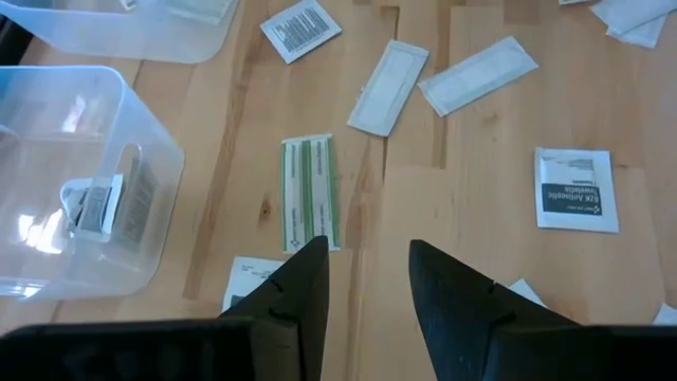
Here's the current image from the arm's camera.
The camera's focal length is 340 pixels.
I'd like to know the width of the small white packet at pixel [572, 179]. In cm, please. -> 5.0 centimetres
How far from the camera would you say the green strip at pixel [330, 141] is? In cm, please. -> 26.3 centimetres
